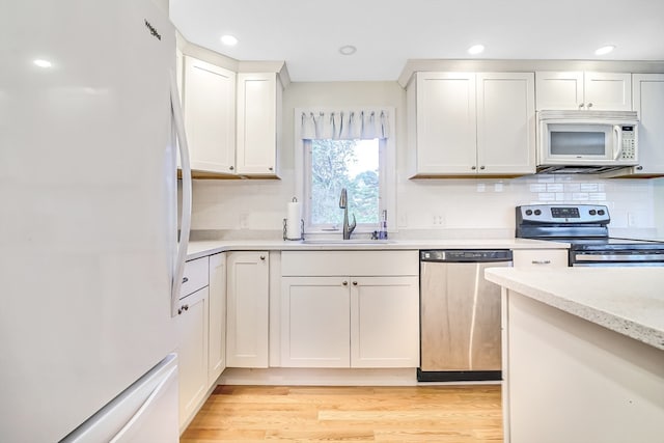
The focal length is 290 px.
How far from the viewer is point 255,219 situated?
101 inches

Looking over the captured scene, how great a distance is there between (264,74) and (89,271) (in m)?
2.13

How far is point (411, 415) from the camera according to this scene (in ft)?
5.53

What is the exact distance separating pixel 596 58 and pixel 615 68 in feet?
0.70

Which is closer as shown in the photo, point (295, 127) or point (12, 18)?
point (12, 18)

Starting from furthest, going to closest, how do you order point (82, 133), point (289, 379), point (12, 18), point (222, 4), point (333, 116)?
1. point (333, 116)
2. point (289, 379)
3. point (222, 4)
4. point (82, 133)
5. point (12, 18)

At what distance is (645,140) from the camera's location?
2.29 metres

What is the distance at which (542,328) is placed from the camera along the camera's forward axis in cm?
75

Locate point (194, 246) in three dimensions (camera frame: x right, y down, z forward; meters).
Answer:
(-0.90, 0.16, 1.88)

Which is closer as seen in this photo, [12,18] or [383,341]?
[12,18]

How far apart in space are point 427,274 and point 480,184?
3.72 feet

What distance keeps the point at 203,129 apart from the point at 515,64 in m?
2.46

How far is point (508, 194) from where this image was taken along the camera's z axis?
101 inches

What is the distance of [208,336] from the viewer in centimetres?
169

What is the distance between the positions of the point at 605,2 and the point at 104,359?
283 centimetres

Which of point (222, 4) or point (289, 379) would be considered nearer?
point (222, 4)

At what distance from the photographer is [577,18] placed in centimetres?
181

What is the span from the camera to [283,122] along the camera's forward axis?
102 inches

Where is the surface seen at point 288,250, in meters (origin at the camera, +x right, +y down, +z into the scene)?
(-0.30, 0.20, 1.98)

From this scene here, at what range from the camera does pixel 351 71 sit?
243cm

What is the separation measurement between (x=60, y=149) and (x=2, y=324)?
11.5 inches

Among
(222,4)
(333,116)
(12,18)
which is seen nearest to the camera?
(12,18)

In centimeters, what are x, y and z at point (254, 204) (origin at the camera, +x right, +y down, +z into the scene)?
(-69, -15, 256)
